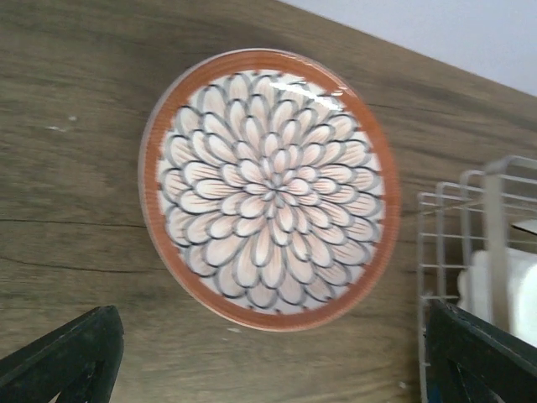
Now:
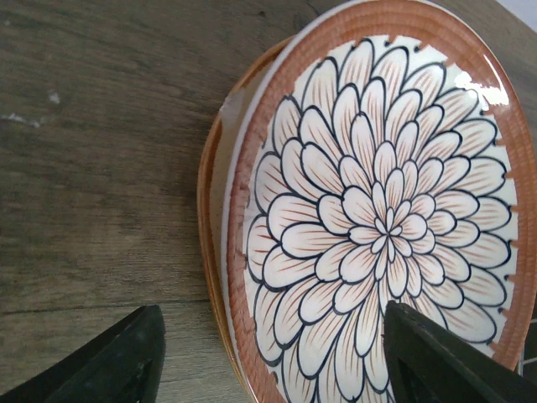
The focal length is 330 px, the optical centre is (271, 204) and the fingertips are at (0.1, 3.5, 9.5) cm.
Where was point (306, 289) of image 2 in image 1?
[213, 218]
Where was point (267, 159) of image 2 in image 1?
[176, 139]
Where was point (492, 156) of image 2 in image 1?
[357, 139]
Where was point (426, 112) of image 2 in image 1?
[303, 113]
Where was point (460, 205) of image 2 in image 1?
[340, 174]
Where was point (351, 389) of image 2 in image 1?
[247, 281]
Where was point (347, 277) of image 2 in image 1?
[245, 214]
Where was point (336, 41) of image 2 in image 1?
[214, 76]
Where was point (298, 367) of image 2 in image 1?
[204, 258]
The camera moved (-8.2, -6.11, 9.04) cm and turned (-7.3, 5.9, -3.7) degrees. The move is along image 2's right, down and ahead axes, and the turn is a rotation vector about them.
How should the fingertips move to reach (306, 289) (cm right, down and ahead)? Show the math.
Same point in image 1: (213, 218)
Lens distortion: small
Without the rotation = (213, 218) rotated by (7.3, -5.9, 3.7) degrees = (177, 171)
Shift in x = 177 - 306 = -129 px
Pixels from centre = 177 - 271 = -94 px
Depth = (focal length × move right - pixels from centre × move ahead) / shift = (330 × (-8.2) - (-94) × 9.04) / (-129) = (-2706 - (-849.76)) / (-129) = -1856.24 / (-129) = 14.4 cm
Right of the camera = (x - centre x) × depth / focal length = (306 - 271) × 14.4 / 330 = 1.5 cm
Down from the camera = (y - centre y) × depth / focal length = (289 - 204) × 14.4 / 330 = 3.7 cm
Offset = (right, down, depth) - fingertips = (1.5, 3.7, 14.4) - (0.1, 3.5, 9.5) = (1.4, 0.2, 4.9) cm
Between the fingers? no
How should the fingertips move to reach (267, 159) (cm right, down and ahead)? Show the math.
Same point in image 1: (176, 139)
Lens distortion: small
Without the rotation = (176, 139) rotated by (7.3, -5.9, 3.7) degrees = (140, 83)
Shift in x = 140 - 267 = -127 px
Pixels from centre = 140 - 271 = -131 px
Depth = (focal length × move right - pixels from centre × move ahead) / shift = (330 × (-8.2) - (-131) × 9.04) / (-127) = (-2706 - (-1184.24)) / (-127) = -1521.76 / (-127) = 12.0 cm
Right of the camera = (x - centre x) × depth / focal length = (267 - 271) × 12.0 / 330 = -0.1 cm
Down from the camera = (y - centre y) × depth / focal length = (159 - 204) × 12.0 / 330 = -1.6 cm
Offset = (right, down, depth) - fingertips = (-0.1, -1.6, 12.0) - (0.1, 3.5, 9.5) = (-0.2, -5.1, 2.5) cm
Between the fingers? no
